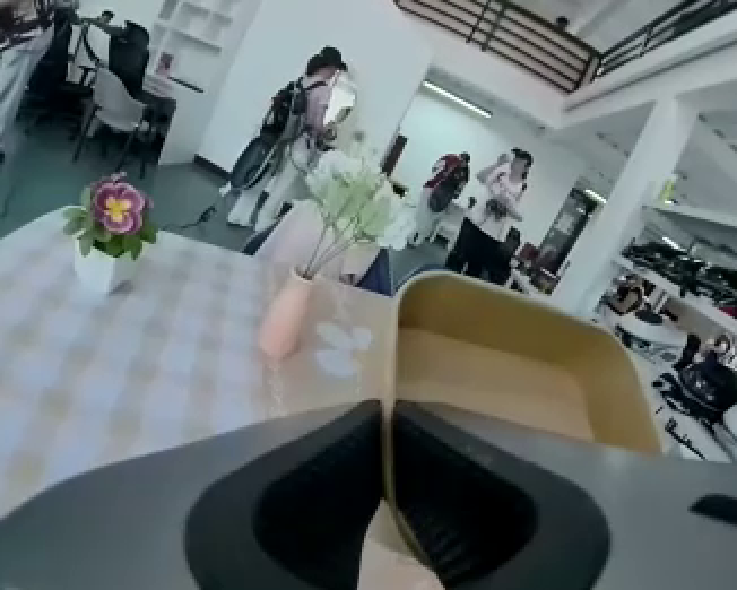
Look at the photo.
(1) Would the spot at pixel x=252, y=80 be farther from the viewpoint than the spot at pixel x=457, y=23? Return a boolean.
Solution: false
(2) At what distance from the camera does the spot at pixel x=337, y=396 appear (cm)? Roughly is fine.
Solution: 47 centimetres
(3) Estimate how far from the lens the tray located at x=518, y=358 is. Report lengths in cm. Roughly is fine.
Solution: 18 centimetres
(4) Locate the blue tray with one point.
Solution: not found
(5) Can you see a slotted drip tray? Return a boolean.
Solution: false
